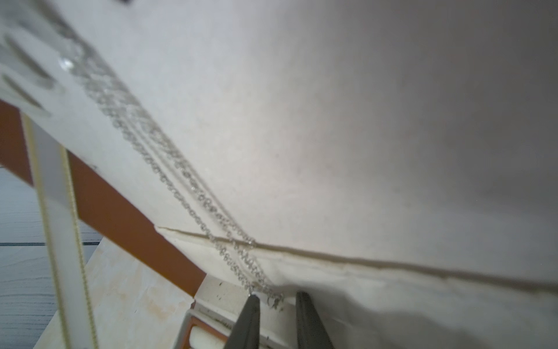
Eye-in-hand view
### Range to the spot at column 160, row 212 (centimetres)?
9.7 cm.

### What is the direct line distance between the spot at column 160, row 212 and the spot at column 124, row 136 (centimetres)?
4.5 cm.

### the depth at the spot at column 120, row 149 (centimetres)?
7.0 cm.

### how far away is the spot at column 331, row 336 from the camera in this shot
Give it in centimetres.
8.7 cm.

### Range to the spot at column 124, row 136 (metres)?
0.061 m.

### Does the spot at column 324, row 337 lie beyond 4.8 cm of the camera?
Yes.

